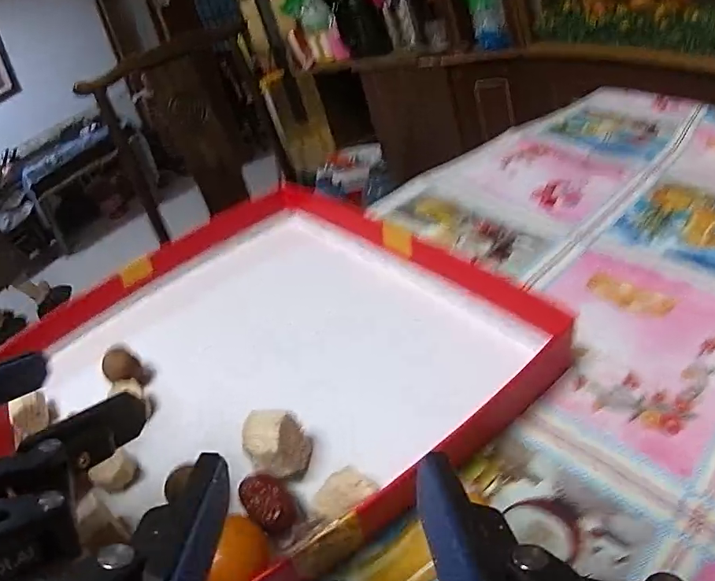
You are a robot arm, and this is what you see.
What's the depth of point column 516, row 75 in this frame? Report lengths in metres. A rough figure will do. 1.32 m.
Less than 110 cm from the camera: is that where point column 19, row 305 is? No.
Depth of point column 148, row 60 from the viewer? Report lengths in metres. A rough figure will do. 0.98 m.
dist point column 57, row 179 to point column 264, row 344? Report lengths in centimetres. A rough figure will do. 363 cm.
